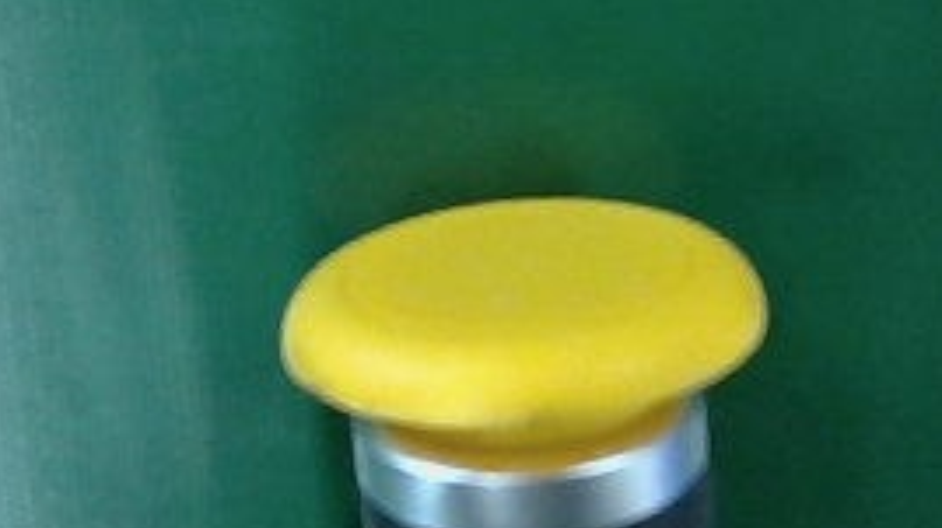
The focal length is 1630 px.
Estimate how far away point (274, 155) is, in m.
0.16
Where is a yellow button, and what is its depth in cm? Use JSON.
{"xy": [509, 333], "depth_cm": 13.9}
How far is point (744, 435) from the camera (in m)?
0.16
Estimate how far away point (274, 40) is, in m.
0.15
